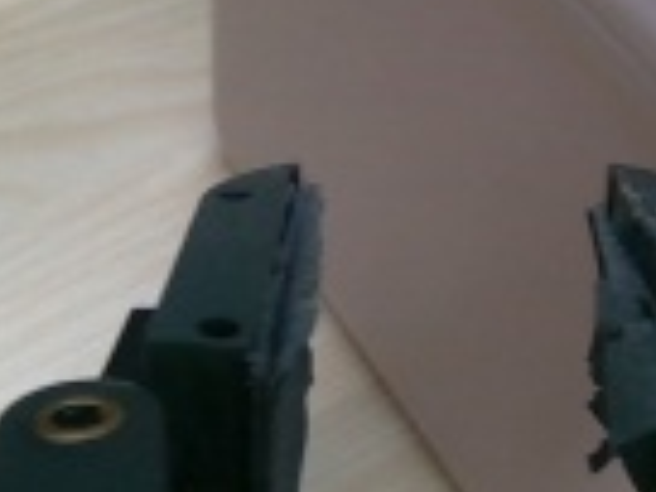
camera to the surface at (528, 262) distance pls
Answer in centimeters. 16.1
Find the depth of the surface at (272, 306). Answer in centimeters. 8.2
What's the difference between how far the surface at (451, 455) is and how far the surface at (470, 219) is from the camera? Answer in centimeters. 4.3
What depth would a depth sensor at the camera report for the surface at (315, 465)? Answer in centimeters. 21.9
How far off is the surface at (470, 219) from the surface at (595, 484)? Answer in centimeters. 5.0
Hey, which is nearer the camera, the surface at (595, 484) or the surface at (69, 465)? surface at (69, 465)
